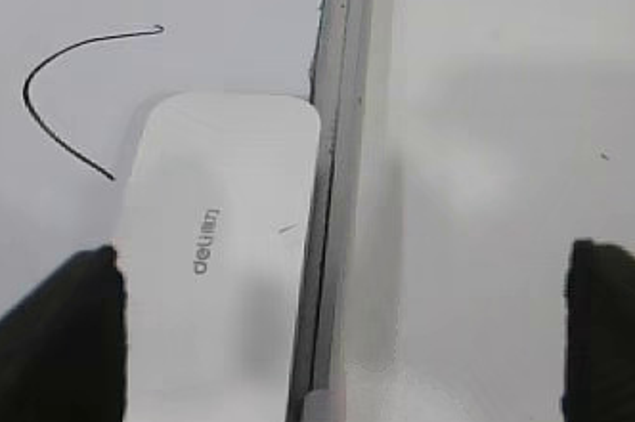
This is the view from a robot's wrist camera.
Is the eraser at (217, 281) within a radius of 10 inches around the gripper fingertips? Yes or no?
Answer: Yes
